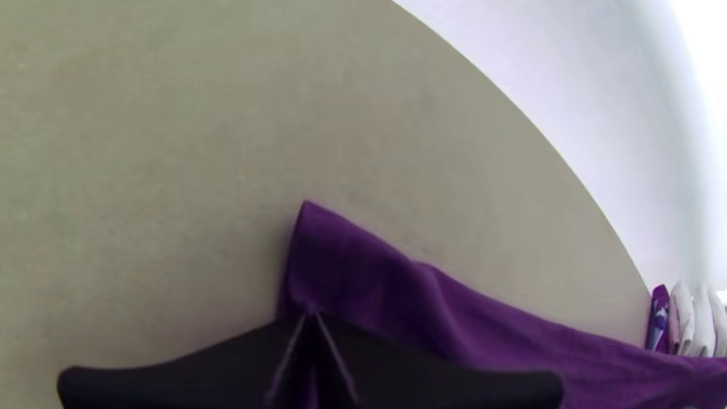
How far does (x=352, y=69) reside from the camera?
159mm

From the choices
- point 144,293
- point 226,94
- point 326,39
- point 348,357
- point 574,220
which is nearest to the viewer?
point 348,357

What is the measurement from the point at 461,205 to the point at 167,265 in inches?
5.50

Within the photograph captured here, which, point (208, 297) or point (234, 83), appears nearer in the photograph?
point (208, 297)

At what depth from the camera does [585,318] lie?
0.838 ft

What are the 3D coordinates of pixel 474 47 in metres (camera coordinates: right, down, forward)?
(0.111, -0.151, 0.305)

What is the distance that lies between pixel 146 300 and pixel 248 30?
11.5cm

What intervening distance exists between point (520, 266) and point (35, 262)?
0.236 metres

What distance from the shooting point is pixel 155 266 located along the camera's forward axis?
9.4cm

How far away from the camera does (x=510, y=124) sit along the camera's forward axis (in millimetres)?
232

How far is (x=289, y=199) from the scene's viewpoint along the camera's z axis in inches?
4.93

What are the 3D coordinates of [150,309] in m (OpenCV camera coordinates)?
(-0.064, 0.032, 0.090)

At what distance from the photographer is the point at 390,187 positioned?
0.505ft

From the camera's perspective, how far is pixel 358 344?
6.9 centimetres

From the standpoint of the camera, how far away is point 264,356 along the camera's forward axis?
0.195ft

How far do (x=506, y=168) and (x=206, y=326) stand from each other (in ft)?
0.636

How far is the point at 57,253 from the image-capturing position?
0.249 ft

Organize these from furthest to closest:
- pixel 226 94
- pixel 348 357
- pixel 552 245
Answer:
pixel 552 245 > pixel 226 94 > pixel 348 357

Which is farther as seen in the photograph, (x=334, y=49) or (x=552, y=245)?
(x=552, y=245)

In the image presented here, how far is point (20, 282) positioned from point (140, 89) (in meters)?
0.078

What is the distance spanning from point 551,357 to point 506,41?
0.267 meters

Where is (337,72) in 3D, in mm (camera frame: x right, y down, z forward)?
(-10, -60, 153)
